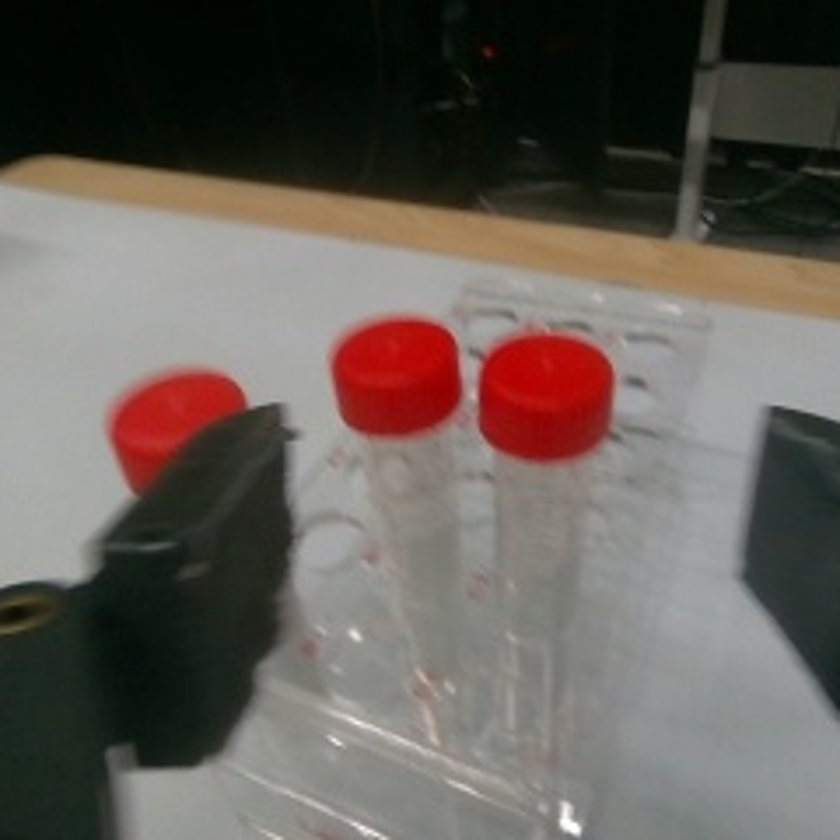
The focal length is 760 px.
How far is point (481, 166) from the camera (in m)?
1.973
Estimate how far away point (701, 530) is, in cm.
25.2
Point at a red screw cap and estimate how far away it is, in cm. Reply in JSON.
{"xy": [180, 400], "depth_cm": 11.4}
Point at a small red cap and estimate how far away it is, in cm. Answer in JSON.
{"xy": [544, 376], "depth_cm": 11.3}
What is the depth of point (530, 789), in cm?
12.2
